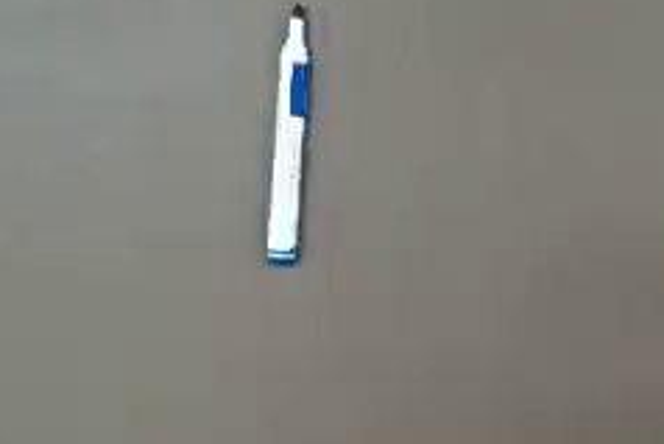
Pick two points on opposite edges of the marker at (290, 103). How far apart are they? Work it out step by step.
Actual size ~ 13.5 cm
Edge pixels: (281, 264), (297, 7)
Apparent size = sqrt((297 - 281)**2 + (264 - 7)**2) = 257 px
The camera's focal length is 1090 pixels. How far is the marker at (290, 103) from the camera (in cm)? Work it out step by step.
Depth = focal length * actual size / apparent size = 1090 * 13.5 / 257 = 57.3 cm
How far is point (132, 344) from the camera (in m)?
0.591
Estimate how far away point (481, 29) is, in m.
0.572
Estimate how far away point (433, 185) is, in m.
0.580
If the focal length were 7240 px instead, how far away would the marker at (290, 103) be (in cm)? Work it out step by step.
Depth = focal length * actual size / apparent size = 7240 * 13.5 / 257 = 380.3 cm
